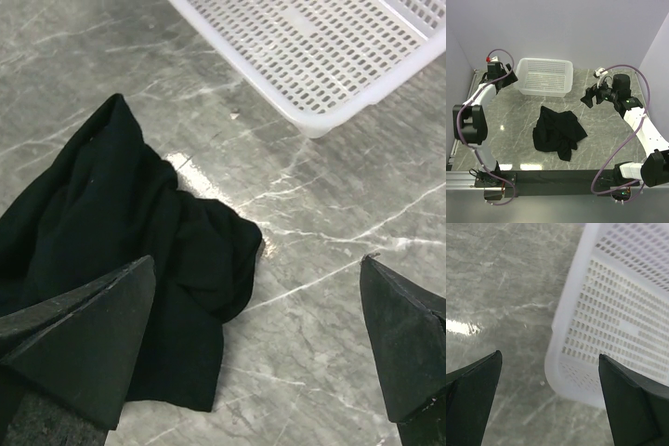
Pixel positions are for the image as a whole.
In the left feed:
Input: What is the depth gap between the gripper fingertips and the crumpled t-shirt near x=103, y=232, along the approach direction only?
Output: 9.0 cm from the fingertips.
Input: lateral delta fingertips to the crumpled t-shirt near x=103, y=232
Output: 12.2 cm left.
